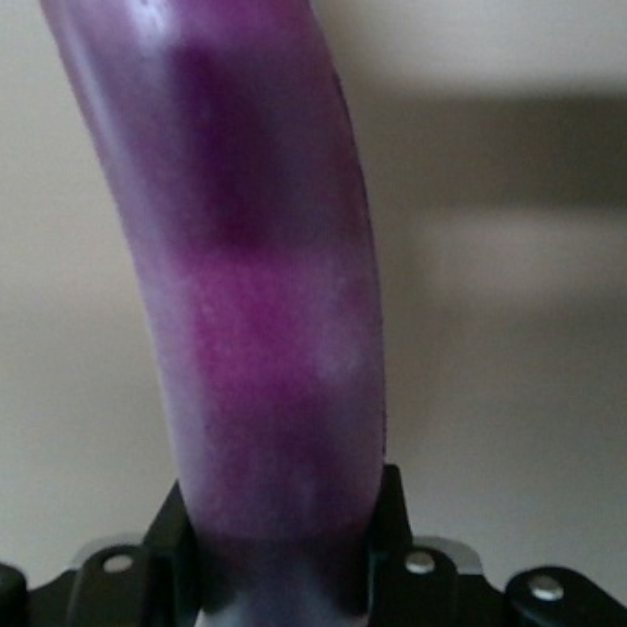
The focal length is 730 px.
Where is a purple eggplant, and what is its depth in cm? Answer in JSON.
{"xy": [193, 51], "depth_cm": 8.3}
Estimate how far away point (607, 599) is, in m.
0.10
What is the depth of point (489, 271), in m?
0.18
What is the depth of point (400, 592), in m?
0.11
